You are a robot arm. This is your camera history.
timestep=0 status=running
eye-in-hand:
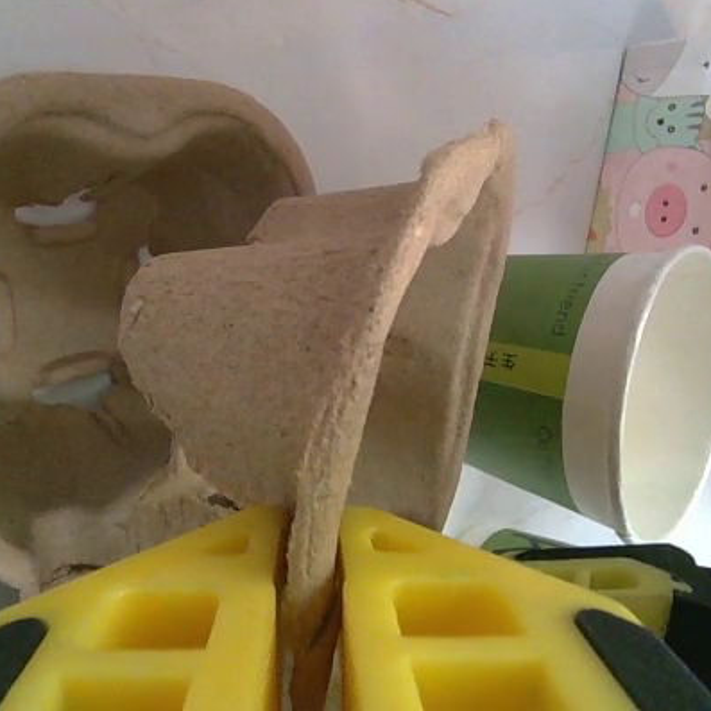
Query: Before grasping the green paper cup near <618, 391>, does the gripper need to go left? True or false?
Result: false
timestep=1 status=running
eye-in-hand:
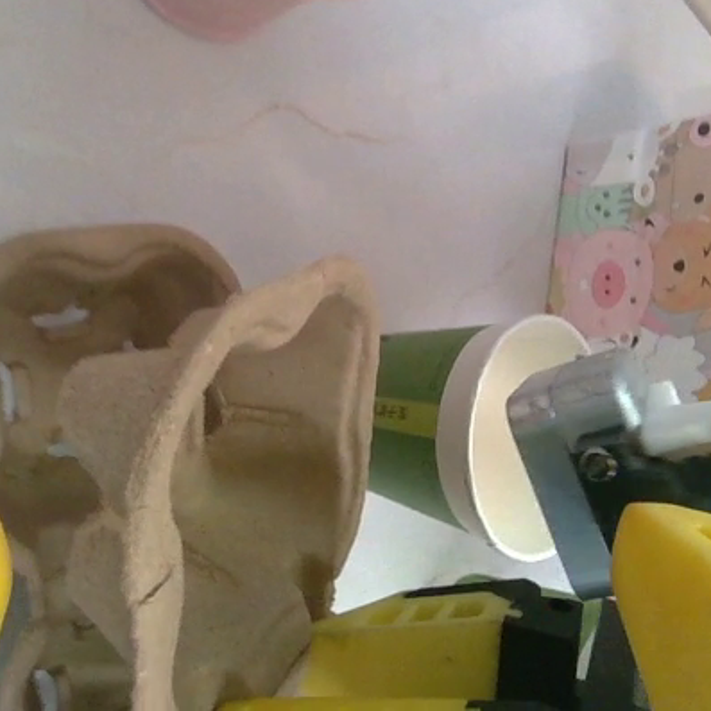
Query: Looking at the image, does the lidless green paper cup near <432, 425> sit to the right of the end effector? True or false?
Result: true
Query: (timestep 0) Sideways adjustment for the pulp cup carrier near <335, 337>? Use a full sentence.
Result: For the fingers to line up with the pulp cup carrier near <335, 337>, the hand should shift 0.3 cm right.
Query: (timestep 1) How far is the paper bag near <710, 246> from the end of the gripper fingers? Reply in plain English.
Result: Distance from the fingertips to the paper bag near <710, 246>: 36.6 cm.
